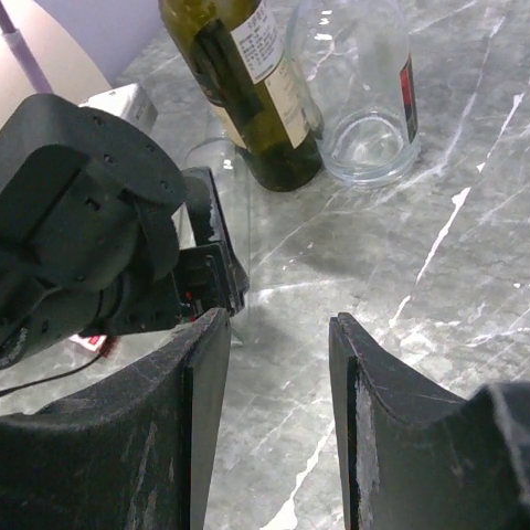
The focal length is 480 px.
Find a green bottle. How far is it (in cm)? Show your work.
Location: (246, 77)
Opposite edges: (211, 104), (292, 58)
Apparent size = √((292 − 211)² + (104 − 58)²) = 93 px
Real size ≈ 7.3 cm
Depth = focal length × real size ÷ apparent size = 480 × 7.3 ÷ 93 = 37.7 cm
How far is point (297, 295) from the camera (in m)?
0.414
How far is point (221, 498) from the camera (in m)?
0.351
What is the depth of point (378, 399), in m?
0.078
